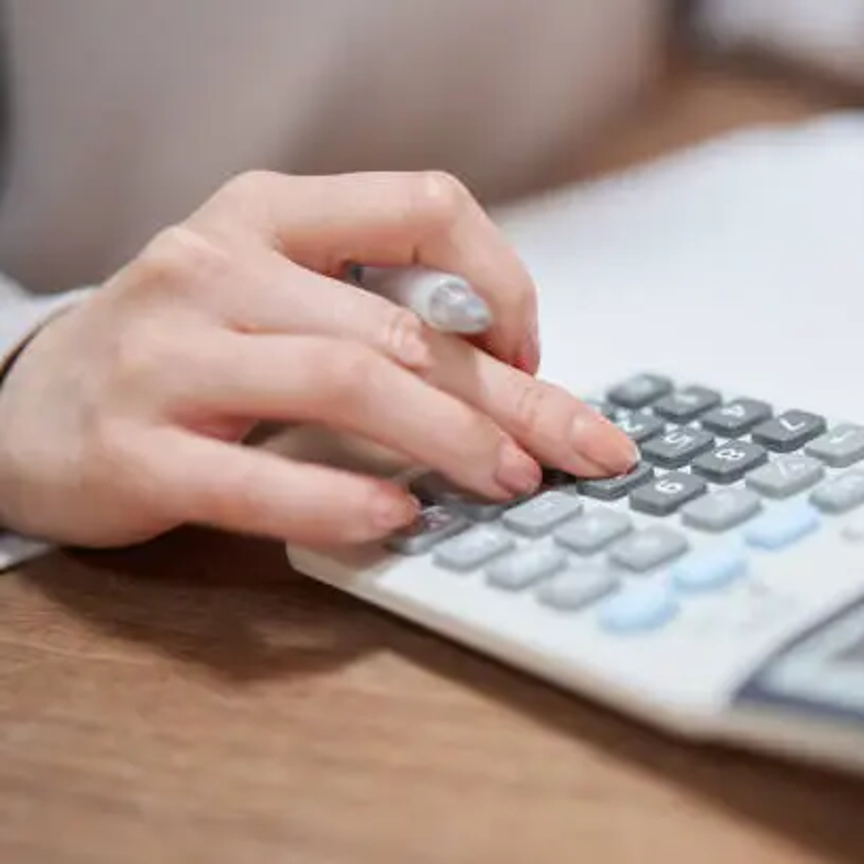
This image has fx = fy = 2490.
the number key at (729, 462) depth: 17.3 in
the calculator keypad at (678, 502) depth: 16.8 in
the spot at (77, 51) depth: 22.0 in
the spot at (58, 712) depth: 16.6 in
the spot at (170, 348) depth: 17.3 in
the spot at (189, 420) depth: 17.3 in
